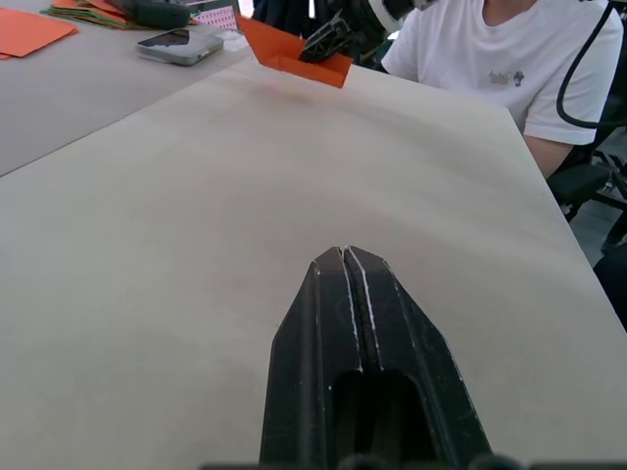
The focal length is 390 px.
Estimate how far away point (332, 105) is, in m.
0.420
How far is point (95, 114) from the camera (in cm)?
30.4
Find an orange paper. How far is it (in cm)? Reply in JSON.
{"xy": [277, 49], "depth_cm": 40.2}
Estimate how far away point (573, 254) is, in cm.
27.9
